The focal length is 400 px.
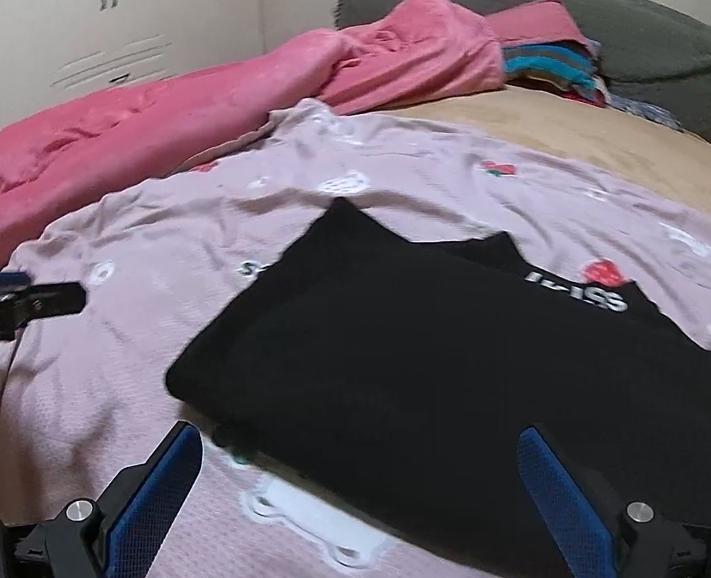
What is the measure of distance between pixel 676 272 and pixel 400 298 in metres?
0.326

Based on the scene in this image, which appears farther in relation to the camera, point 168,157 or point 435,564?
point 168,157

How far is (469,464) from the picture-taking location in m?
0.171

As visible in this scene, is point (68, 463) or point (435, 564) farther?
point (68, 463)

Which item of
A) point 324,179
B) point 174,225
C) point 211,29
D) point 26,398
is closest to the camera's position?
point 26,398

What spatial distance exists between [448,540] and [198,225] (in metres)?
0.369

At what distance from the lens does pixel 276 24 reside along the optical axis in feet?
7.468

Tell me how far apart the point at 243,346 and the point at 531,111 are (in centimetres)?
109.3

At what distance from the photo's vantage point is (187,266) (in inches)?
13.61

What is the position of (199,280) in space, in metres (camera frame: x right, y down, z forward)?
(-0.138, -0.009, 0.329)

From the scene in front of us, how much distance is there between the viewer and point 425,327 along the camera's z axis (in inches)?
10.13

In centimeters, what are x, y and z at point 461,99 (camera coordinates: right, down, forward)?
(30.8, -56.2, 103.4)

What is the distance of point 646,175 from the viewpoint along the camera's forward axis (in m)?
0.621

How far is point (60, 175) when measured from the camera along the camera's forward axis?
44.2cm

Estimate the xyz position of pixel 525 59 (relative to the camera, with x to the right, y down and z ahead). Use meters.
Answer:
(0.651, -0.905, 1.237)

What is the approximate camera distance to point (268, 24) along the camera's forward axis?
2.303 meters

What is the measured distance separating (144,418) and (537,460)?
0.226 metres

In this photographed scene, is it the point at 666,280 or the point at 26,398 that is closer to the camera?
the point at 26,398

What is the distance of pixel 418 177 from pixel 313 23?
2.381 metres

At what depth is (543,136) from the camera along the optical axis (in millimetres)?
761

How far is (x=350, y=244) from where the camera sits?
0.326 meters

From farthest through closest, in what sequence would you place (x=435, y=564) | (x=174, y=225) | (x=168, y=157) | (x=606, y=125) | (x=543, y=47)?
1. (x=543, y=47)
2. (x=606, y=125)
3. (x=168, y=157)
4. (x=174, y=225)
5. (x=435, y=564)

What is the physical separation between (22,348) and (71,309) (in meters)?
0.175
